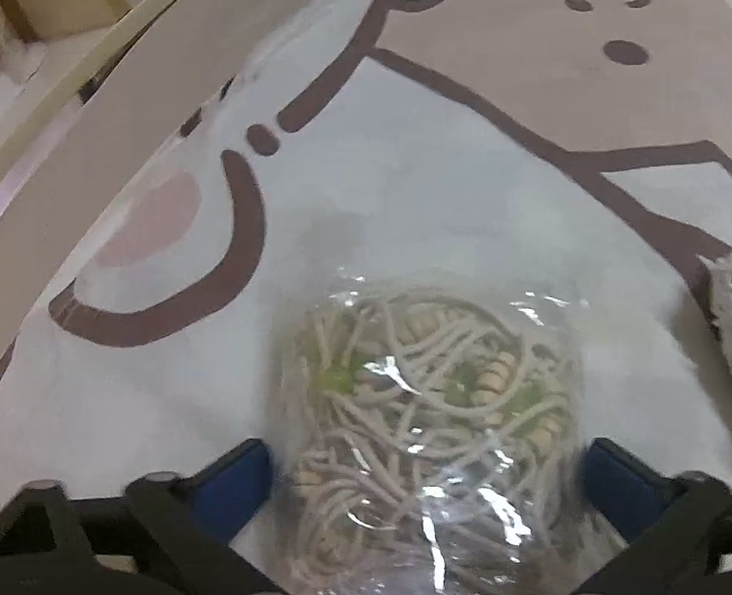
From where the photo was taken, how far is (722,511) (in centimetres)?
7.2

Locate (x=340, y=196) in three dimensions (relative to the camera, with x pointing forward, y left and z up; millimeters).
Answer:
(197, 10, 37)

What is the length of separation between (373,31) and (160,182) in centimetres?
12.7

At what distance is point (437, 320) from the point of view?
0.454ft

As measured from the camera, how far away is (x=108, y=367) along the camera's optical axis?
168mm

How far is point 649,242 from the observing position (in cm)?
17.7

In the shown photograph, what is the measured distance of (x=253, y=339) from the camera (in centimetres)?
17.0

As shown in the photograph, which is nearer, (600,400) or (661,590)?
(661,590)

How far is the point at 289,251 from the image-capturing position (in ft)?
0.61

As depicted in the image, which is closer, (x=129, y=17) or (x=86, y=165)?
(x=86, y=165)

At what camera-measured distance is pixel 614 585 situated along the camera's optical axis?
6.0 cm

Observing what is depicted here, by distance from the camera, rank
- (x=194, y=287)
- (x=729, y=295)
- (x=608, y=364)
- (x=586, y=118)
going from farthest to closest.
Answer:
(x=586, y=118) > (x=194, y=287) > (x=608, y=364) > (x=729, y=295)

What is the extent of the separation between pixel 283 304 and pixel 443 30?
0.555 ft

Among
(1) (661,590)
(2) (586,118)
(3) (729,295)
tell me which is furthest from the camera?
(2) (586,118)

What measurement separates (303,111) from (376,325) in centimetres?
12.0

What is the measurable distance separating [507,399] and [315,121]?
0.14 m

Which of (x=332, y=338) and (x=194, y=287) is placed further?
(x=194, y=287)

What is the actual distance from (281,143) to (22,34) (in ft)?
1.24

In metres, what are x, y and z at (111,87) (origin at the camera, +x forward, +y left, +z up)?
(0.325, 0.175, 0.142)

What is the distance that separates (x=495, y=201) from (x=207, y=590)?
16.2cm

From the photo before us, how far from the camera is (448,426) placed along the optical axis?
4.92 inches

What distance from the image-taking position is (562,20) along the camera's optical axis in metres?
0.26

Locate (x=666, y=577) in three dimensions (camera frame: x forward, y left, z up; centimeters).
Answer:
(5.9, -4.0, -3.8)
